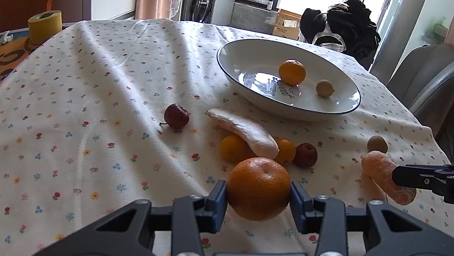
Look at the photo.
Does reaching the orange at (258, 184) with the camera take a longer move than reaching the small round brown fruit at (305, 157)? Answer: No.
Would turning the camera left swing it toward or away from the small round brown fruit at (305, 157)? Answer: Away from.
